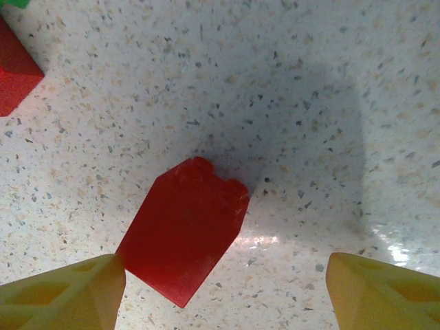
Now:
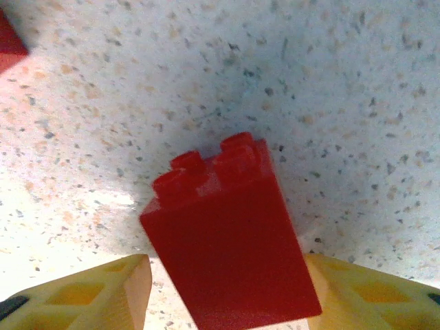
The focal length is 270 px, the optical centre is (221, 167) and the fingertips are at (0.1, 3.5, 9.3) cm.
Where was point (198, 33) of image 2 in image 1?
[143, 36]
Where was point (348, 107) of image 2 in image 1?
[259, 63]
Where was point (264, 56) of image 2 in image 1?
[189, 41]
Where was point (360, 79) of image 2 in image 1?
[260, 40]
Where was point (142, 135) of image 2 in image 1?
[120, 117]
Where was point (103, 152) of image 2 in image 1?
[97, 135]
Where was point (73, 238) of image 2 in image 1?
[86, 210]
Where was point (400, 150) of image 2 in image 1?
[310, 87]
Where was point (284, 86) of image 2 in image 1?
[208, 58]
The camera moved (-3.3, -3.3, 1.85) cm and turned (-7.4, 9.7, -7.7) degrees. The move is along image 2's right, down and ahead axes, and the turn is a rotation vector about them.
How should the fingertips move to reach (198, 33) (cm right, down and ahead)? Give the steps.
In image 1: (143, 36)
Lens distortion: small
With the camera's turn undone = (143, 36) rotated by (7.4, -9.7, 7.7) degrees = (106, -35)
Disparity in x = 106 - 198 = -92 px
Pixels from centre = 106 - 221 = -115 px
Depth = (focal length * move right - pixels from centre * move ahead) / disparity = (270 * (-3.3) - (-115) * 1.85) / (-92) = (-891 - (-212.75)) / (-92) = -678.25 / (-92) = 7.4 cm
Right of the camera = (x - centre x) * depth / focal length = (198 - 221) * 7.4 / 270 = -0.6 cm
Down from the camera = (y - centre y) * depth / focal length = (33 - 167) * 7.4 / 270 = -3.7 cm
Offset = (right, down, depth) - fingertips = (-0.6, -3.7, 7.4) - (0.1, 3.5, 9.3) = (-0.7, -7.2, -1.9) cm
Is that point where the fingertips would close? no
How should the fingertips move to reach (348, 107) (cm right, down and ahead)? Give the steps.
In image 1: (259, 63)
Lens distortion: small
With the camera's turn undone = (259, 63) rotated by (7.4, -9.7, 7.7) degrees = (231, 26)
Disparity in x = 231 - 348 = -117 px
Pixels from centre = 231 - 221 = 10 px
Depth = (focal length * move right - pixels from centre * move ahead) / disparity = (270 * (-3.3) - 10 * 1.85) / (-117) = (-891 - 18.5) / (-117) = -909.5 / (-117) = 7.8 cm
Right of the camera = (x - centre x) * depth / focal length = (348 - 221) * 7.8 / 270 = 3.7 cm
Down from the camera = (y - centre y) * depth / focal length = (107 - 167) * 7.8 / 270 = -1.7 cm
Offset = (right, down, depth) - fingertips = (3.7, -1.7, 7.8) - (0.1, 3.5, 9.3) = (3.6, -5.2, -1.5) cm
Is that point where the fingertips would close? no
